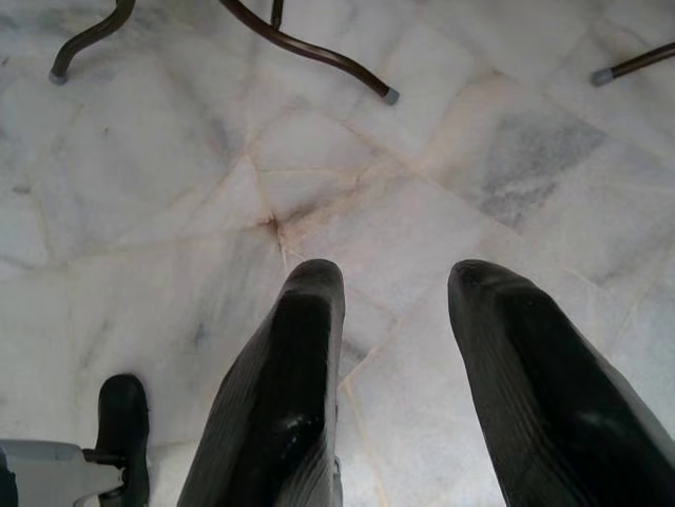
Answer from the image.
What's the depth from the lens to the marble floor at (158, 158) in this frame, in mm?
754 millimeters.
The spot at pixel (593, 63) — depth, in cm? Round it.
81 centimeters.
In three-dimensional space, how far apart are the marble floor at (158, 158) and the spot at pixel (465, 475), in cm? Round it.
72 centimeters.
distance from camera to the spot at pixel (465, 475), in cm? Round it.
61 centimeters.
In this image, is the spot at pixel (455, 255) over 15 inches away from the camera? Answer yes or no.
Yes.
